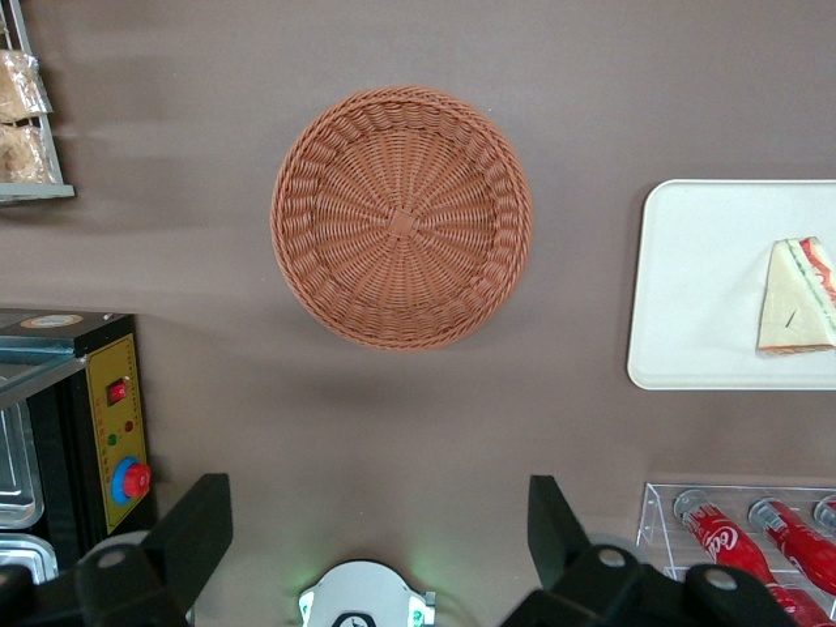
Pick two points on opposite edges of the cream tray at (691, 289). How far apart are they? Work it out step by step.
True size: about 26.6 cm
Opposite edges: (732, 180), (732, 388)
Size in pixels = 388 - 180 = 208 px
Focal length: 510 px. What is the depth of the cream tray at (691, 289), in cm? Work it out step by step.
Distance = focal length * true size / size in pixels = 510 * 26.6 / 208 = 65.2 cm
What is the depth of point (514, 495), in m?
0.710
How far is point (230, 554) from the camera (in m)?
0.742
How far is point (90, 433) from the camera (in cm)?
57.3
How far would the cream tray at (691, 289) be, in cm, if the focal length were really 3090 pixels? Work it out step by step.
Distance = focal length * true size / size in pixels = 3090 * 26.6 / 208 = 395.2 cm
